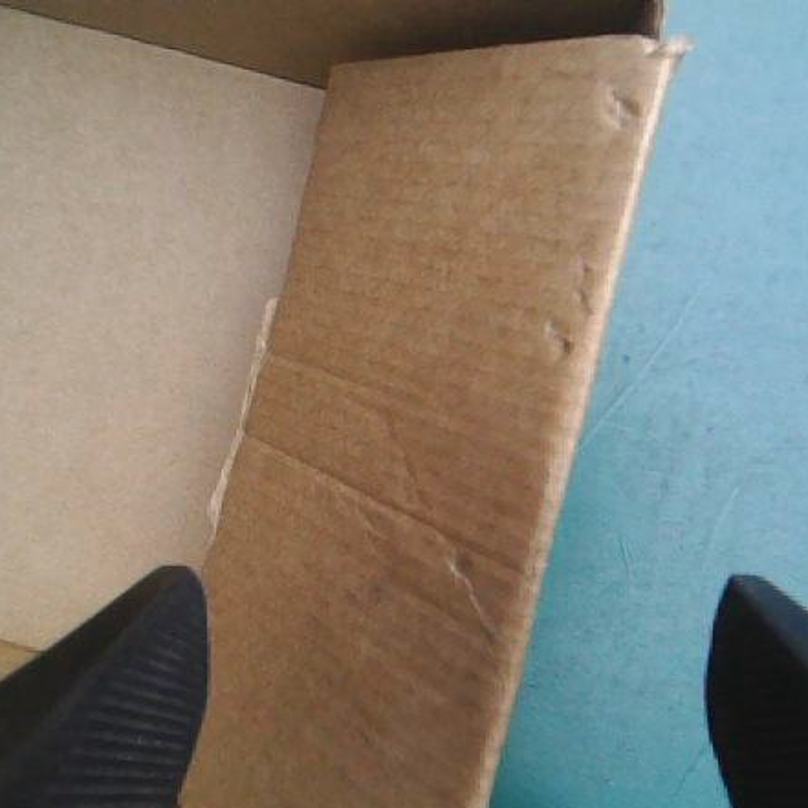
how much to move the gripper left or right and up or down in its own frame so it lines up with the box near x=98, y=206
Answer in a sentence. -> Move the gripper 10.1 cm to the left and 3.3 cm up.
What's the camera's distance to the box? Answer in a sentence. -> Its depth is about 25.8 cm.
